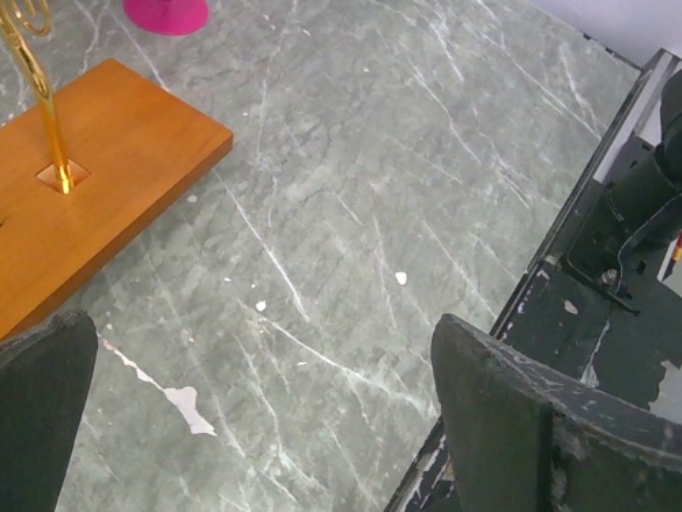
[request] Estimate the distance from the camera to the point at (321, 379).
[reply] about 36.9 cm
[request] What distance is the point at (489, 234) from the camera at?
[reply] about 47.5 cm
[request] Are the camera and the point at (547, 158) more than 85 cm apart?
[reply] nope
[request] Which one's nearer, the point at (281, 347) or the point at (247, 38)?
[reply] the point at (281, 347)
[request] The point at (93, 155) to the point at (321, 379), how far?
[reply] about 21.2 cm
[request] Depth to the point at (226, 184), please.
[reply] about 42.5 cm
